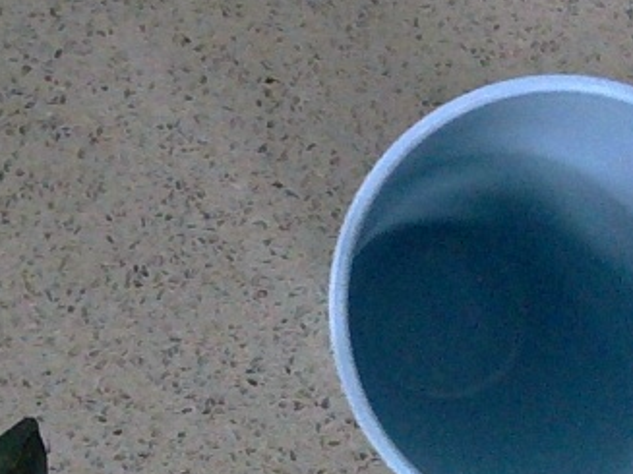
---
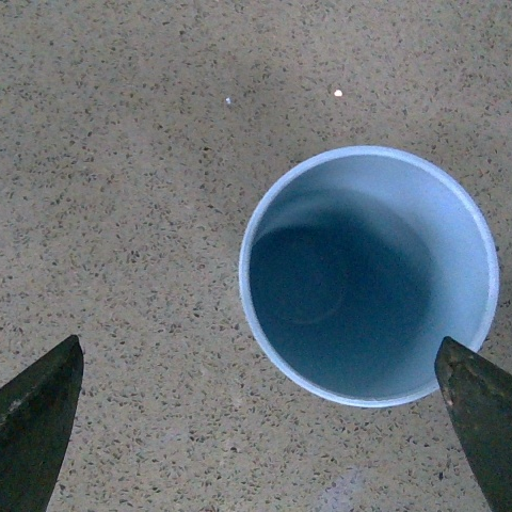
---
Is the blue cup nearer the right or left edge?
right

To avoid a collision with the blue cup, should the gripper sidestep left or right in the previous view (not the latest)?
left

